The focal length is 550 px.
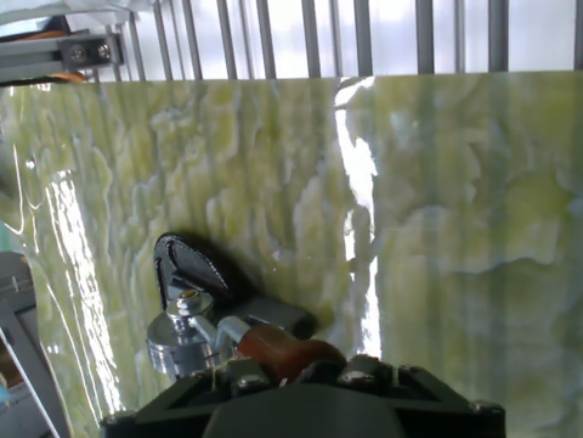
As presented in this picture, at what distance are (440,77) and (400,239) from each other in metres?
0.101

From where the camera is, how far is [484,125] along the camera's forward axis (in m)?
0.278

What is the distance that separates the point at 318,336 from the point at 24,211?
1.694 feet

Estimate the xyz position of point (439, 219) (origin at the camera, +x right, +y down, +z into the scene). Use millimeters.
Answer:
(85, 0, 313)

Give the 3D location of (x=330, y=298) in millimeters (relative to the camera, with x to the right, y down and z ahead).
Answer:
(29, 58, 397)

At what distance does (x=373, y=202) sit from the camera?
34.3cm

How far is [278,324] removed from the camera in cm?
40.8

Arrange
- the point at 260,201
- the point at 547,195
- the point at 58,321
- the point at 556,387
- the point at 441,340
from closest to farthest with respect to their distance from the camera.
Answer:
the point at 547,195, the point at 556,387, the point at 441,340, the point at 260,201, the point at 58,321

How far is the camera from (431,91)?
293mm

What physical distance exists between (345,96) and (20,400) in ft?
8.681

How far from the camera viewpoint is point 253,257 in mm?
448

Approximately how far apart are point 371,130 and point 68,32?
14.12 inches

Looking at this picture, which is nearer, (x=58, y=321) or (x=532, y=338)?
(x=532, y=338)

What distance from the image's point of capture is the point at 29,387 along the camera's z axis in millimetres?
1204

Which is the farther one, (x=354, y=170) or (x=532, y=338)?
(x=354, y=170)

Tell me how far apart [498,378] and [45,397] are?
1109 mm

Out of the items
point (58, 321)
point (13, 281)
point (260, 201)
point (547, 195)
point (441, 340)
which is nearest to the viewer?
point (547, 195)

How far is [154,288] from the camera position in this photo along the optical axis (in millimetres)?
580

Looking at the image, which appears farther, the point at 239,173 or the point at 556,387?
the point at 239,173

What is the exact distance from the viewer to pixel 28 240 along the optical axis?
30.92 inches

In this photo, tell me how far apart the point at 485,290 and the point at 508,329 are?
0.080 feet

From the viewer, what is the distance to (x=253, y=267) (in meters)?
0.451

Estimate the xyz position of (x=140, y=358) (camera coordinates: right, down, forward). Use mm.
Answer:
(-177, 163, 654)
